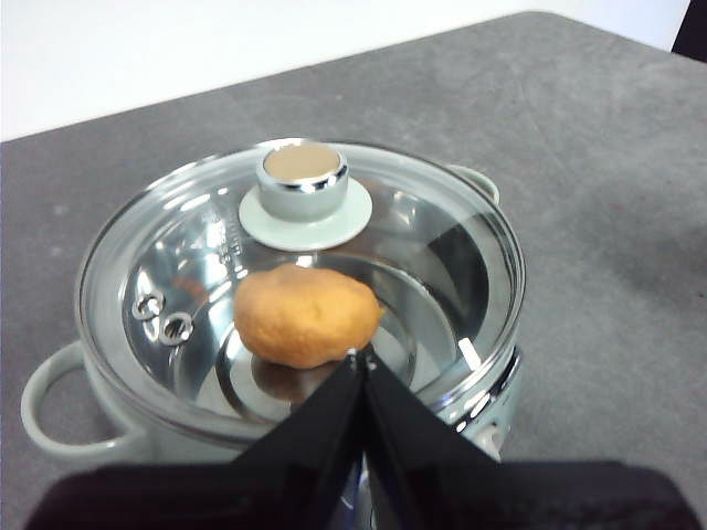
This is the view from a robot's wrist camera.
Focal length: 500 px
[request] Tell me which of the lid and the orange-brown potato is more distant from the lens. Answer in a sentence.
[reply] Checking the lid against the orange-brown potato, the farther from the camera turns out to be the lid.
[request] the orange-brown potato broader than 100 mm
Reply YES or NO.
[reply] NO
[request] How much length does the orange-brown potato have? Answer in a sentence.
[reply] The object referred to as the orange-brown potato is roughly 76 mm long.
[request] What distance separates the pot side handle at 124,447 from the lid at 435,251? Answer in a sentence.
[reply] In the real scene, the pot side handle at 124,447 and the lid at 435,251 are separated by 206 mm, point to point.
